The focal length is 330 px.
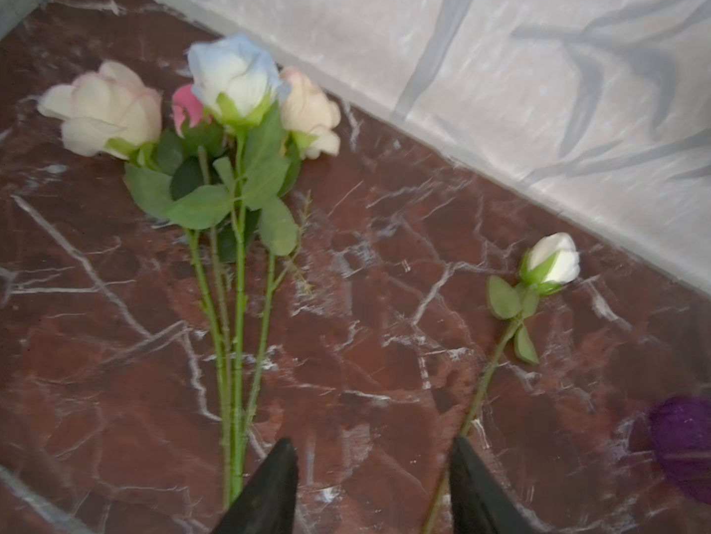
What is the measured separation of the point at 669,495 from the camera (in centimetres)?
36.9

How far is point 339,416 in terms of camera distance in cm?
28.8

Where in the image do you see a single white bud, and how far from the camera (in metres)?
(555, 258), 0.360 metres

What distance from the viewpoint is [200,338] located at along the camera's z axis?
27.4 cm

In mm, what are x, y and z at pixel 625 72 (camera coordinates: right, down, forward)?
(271, -182, 321)

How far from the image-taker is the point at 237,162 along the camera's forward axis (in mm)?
282

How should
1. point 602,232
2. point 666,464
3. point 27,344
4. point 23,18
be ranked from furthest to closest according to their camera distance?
point 602,232
point 666,464
point 23,18
point 27,344

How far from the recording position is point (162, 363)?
0.261 m

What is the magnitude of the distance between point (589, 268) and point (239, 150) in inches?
17.83

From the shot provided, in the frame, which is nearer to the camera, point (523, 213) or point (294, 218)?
point (294, 218)

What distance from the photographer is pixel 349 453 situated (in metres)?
0.281

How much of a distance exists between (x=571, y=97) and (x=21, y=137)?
517mm

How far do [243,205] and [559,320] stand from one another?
37.7cm

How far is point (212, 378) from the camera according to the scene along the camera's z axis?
0.268 metres

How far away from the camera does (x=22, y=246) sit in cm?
25.8

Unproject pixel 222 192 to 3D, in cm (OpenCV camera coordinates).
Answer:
(-10.8, -5.7, 27.8)

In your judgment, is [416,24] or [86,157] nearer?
[86,157]

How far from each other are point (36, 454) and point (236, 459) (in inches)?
4.82
